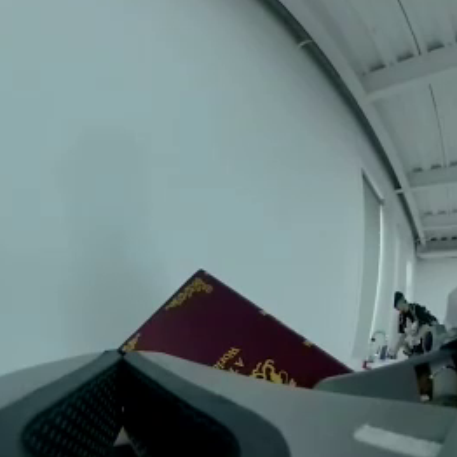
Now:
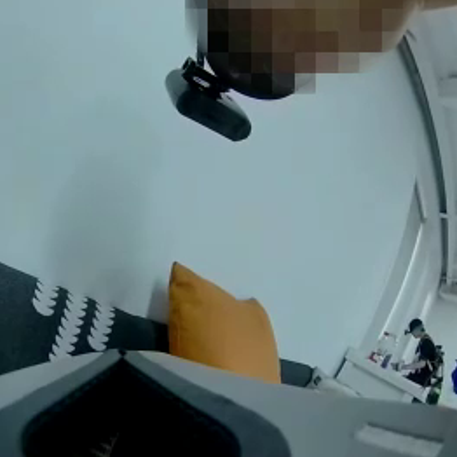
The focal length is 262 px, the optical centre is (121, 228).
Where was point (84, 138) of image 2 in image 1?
[33, 316]
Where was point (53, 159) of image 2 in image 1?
[9, 345]
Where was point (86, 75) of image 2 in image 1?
[18, 253]
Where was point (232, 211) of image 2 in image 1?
hidden
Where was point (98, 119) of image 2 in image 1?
[42, 293]
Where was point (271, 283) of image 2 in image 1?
hidden
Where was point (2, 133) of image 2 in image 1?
out of view
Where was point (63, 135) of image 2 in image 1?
[12, 320]
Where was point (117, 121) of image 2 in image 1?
[61, 287]
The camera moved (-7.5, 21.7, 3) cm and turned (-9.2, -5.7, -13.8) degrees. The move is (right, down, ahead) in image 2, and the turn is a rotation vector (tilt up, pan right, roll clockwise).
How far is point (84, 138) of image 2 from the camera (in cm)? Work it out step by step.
Match in image 1: (33, 316)
Lens distortion: too large to triangulate
Depth ≈ 47.3 cm
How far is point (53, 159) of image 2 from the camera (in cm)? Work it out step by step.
Match in image 1: (9, 345)
Lens distortion: too large to triangulate
Depth ≈ 45.9 cm
